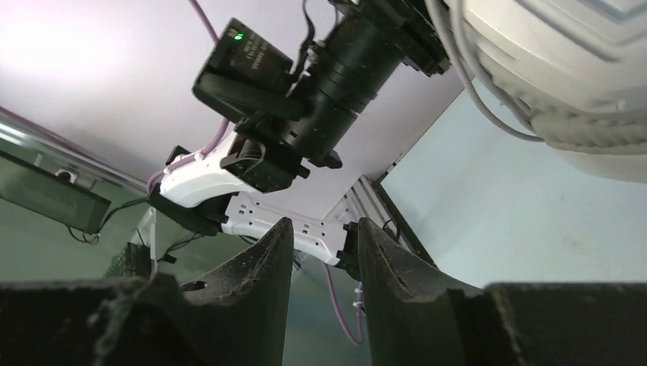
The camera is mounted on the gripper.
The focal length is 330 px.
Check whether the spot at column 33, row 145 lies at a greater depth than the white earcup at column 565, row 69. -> Yes
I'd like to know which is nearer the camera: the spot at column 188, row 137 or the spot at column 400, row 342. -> spot at column 400, row 342
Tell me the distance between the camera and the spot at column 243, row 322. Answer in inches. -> 2.7
